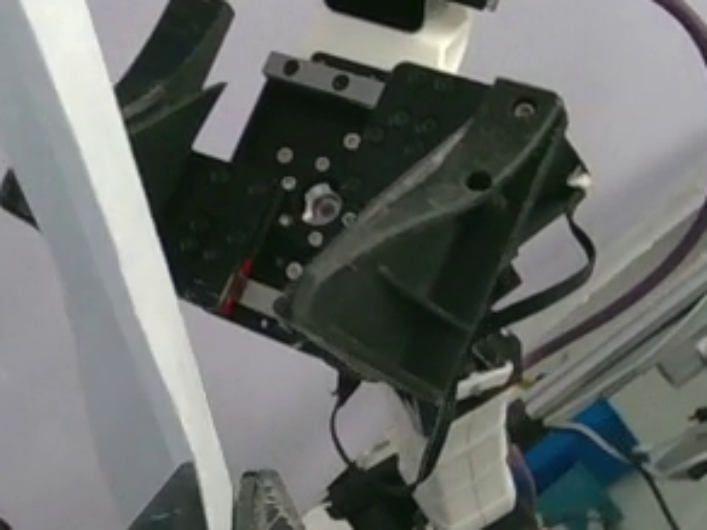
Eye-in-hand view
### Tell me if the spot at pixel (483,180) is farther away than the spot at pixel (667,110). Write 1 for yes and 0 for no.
0

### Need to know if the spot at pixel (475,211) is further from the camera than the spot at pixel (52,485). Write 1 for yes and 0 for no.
0

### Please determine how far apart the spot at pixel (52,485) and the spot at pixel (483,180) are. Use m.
0.64

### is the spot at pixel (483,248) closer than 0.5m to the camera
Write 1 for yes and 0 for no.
1

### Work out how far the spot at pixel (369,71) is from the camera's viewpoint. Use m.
0.37

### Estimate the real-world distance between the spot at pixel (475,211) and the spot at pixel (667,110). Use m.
0.63

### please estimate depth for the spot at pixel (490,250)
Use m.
0.32

